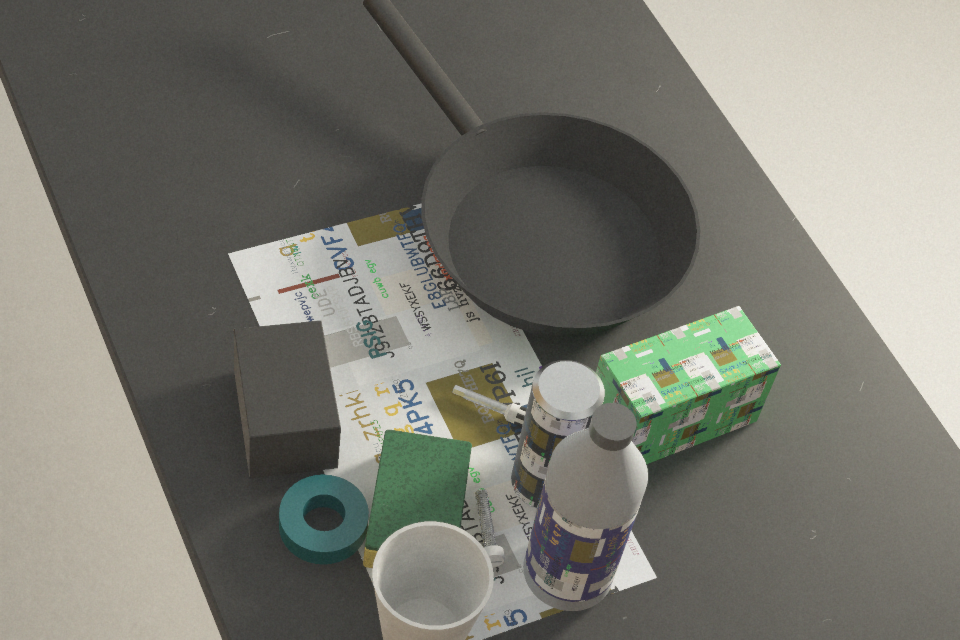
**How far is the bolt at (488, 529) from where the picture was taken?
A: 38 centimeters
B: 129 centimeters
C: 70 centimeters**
B

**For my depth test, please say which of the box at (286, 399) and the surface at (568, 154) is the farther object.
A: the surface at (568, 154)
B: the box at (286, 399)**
A

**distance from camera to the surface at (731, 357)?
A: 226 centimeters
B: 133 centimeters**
B

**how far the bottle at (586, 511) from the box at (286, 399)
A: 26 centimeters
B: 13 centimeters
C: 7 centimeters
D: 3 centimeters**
A

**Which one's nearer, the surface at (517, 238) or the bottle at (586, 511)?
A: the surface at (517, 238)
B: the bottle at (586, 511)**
B

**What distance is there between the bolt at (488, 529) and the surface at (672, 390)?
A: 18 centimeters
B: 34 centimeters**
A

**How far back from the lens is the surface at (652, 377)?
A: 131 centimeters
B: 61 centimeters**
A

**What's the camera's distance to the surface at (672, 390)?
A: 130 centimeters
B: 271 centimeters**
A

